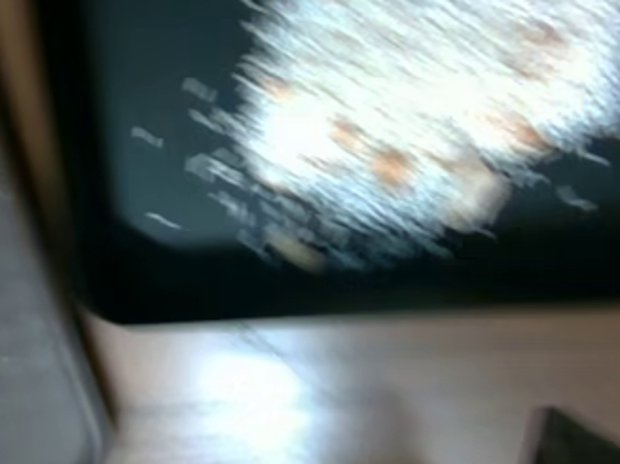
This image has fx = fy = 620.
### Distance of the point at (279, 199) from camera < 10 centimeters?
no

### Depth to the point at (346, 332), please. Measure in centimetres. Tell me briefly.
Estimated at 28.2 centimeters.

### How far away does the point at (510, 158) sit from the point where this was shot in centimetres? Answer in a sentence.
Its depth is about 25.4 centimeters.

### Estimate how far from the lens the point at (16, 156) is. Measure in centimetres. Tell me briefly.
26.5 centimeters, roughly.

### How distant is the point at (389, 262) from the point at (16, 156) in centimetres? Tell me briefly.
Close to 17.3 centimeters.

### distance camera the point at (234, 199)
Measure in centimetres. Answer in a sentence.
The camera is 26.5 centimeters from the point at (234, 199).

